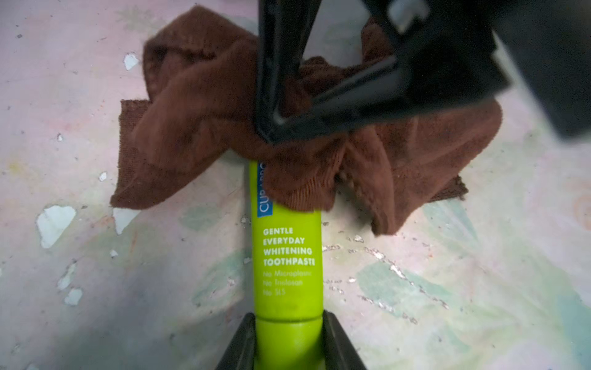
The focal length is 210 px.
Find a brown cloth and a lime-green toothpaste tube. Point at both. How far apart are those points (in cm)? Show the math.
Brown cloth: at (401, 161), depth ≈ 10.2 cm
Lime-green toothpaste tube: at (286, 230), depth ≈ 8.6 cm
Gap across the image ≈ 6.3 cm
Depth gap = 10.2 - 8.6 = 1.6 cm
Distance = sqrt(gap across the image^2 + depth gap^2) = sqrt(6.3^2 + 1.6^2) = 6.5 cm
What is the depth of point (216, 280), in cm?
10.2
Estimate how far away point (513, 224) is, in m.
0.116
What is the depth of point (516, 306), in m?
0.106
